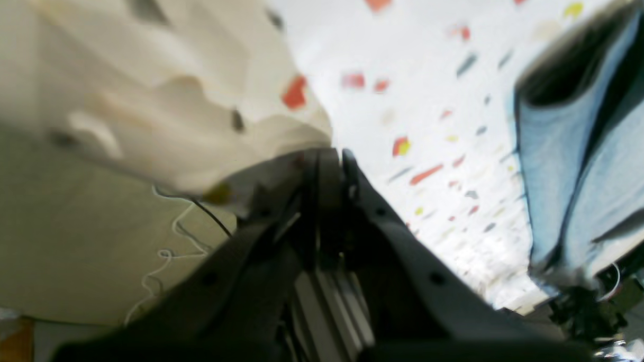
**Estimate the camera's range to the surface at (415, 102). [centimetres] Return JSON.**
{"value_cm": 11.2}

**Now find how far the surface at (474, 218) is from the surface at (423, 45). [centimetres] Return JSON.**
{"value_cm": 17.2}

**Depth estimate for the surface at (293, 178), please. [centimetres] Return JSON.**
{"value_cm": 10.6}

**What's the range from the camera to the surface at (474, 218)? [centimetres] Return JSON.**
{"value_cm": 22.3}

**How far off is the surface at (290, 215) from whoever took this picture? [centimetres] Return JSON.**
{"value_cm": 9.0}

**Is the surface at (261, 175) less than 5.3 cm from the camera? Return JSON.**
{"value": false}

